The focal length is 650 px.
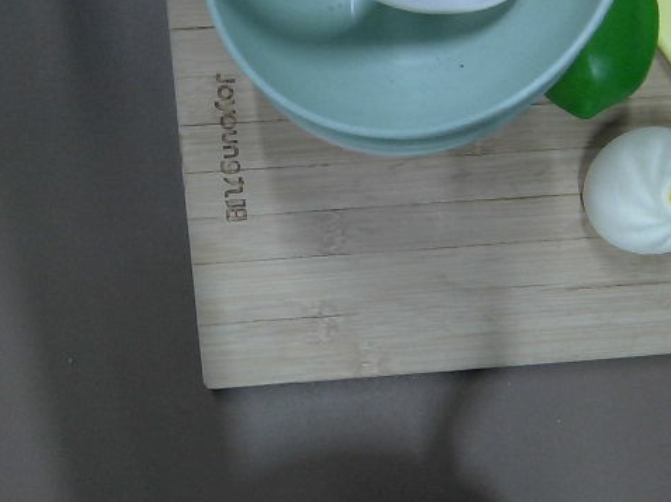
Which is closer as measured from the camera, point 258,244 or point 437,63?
point 437,63

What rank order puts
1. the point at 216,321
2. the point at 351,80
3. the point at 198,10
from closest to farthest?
the point at 351,80, the point at 198,10, the point at 216,321

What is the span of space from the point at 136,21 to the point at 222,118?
63mm

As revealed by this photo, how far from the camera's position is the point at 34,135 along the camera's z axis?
1.056 feet

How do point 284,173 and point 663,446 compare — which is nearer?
point 284,173

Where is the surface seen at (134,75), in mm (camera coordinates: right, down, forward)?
(-98, -86, 317)

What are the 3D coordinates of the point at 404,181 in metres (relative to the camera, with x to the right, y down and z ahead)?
(0.034, -0.034, 0.318)

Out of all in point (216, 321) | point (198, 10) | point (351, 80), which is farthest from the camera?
point (216, 321)

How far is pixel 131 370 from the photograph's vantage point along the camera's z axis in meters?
0.340

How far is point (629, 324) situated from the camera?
0.330m

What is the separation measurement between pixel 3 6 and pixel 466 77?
22.6cm

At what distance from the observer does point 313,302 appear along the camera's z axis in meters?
0.326

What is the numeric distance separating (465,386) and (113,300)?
18.8 cm

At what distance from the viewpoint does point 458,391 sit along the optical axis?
1.125ft

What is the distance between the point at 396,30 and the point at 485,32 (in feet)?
0.115

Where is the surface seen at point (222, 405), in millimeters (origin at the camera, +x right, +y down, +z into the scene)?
(-59, 81, 344)

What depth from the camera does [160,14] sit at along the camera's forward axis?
313 mm

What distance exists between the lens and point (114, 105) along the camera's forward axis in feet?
1.047

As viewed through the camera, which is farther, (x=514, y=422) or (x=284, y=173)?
(x=514, y=422)

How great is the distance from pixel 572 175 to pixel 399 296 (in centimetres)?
10.5

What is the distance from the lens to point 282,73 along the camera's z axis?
0.751ft

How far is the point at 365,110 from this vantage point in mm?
239

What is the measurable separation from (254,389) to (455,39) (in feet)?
0.659
